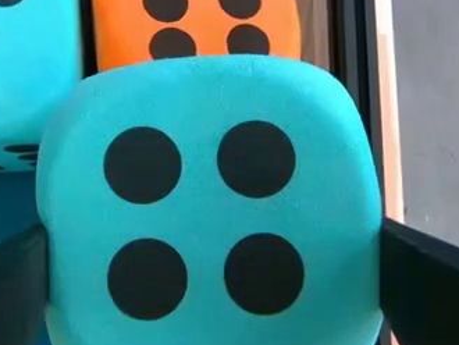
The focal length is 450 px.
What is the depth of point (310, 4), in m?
0.266
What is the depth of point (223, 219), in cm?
9.8
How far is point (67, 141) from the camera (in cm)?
10.1
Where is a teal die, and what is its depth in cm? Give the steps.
Position in the image: (209, 194)
Opposite edges: (52, 241), (380, 217)
Span in pixels = sqrt((380 - 52)^2 + (241 - 217)^2) = 329 px
Actual span: about 7.2 cm
Distance from the camera = focal length * actual span / span in pixels = 450 * 7.2 / 329 = 9.8 cm
